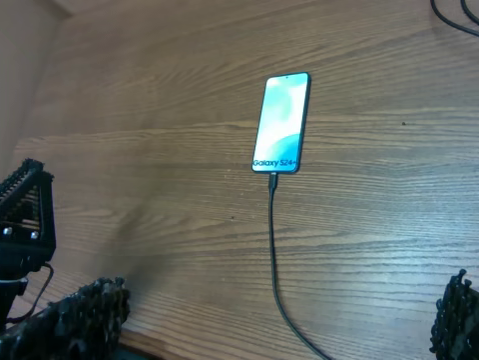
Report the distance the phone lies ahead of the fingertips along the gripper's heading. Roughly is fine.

Approximately 17 in.

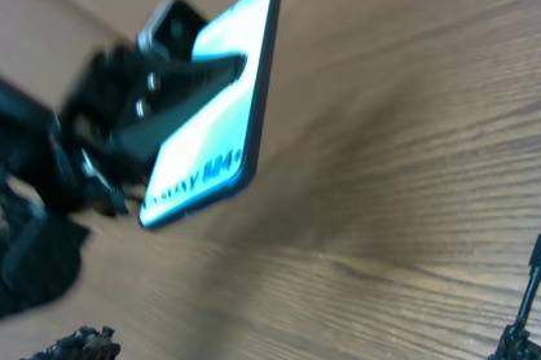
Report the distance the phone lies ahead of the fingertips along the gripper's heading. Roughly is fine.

Approximately 4 in.

